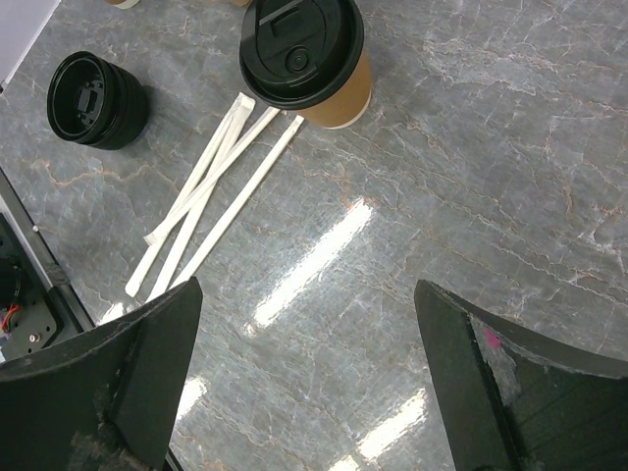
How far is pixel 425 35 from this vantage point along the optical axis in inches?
12.56

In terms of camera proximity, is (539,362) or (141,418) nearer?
(539,362)

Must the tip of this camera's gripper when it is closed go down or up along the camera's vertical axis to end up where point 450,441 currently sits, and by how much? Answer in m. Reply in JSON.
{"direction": "down", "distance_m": 0.041}

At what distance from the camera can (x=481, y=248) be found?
29.2cm

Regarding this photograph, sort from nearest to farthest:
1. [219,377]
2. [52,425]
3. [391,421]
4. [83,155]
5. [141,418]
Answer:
[52,425], [141,418], [391,421], [219,377], [83,155]

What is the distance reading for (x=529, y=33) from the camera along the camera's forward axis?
0.953 ft

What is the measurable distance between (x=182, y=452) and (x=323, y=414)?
159 millimetres

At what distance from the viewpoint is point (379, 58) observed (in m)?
0.332

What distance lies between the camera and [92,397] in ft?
0.250

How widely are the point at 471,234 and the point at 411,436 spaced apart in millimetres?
165

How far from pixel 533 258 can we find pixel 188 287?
25.0 centimetres

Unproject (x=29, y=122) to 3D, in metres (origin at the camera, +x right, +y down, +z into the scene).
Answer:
(-0.372, -0.150, 0.500)

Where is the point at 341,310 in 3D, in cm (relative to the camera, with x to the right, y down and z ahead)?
(2.5, 6.3, 32.8)

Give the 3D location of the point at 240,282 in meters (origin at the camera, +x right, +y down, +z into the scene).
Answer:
(-0.068, 0.043, 0.365)

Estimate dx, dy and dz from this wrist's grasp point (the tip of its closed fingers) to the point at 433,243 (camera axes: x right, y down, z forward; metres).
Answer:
(0.098, -0.015, 0.156)

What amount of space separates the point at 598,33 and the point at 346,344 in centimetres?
30.0

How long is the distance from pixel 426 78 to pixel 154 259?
31.5 cm

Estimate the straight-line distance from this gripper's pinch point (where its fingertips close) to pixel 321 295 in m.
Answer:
0.189

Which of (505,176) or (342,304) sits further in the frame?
(342,304)

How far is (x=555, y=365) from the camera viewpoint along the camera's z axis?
68 mm

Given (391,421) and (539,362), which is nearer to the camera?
(539,362)

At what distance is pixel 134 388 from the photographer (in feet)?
0.308

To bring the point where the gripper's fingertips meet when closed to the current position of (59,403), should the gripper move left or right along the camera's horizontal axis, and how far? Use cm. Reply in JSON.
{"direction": "left", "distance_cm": 4.2}

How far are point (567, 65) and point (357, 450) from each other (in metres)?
0.340

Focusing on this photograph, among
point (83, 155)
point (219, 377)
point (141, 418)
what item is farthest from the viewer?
point (83, 155)

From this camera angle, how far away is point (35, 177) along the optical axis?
48.7 centimetres

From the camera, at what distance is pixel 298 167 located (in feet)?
1.155
